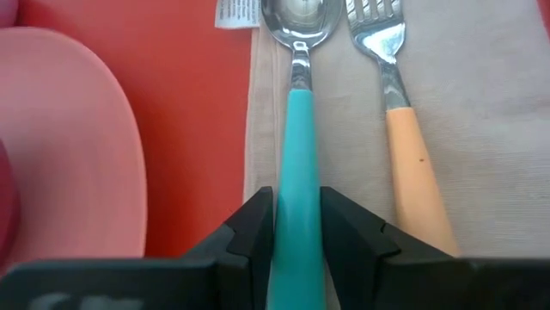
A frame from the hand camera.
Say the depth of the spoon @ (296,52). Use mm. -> Roughly 128mm.
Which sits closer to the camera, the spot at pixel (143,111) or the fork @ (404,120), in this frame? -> Should be the fork @ (404,120).
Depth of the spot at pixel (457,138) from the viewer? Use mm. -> I'd say 98mm.
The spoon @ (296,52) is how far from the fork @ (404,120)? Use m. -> That's roughly 0.057m.
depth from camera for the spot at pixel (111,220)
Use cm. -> Looks like 12.4cm.
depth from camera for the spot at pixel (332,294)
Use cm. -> 8.9cm from the camera.
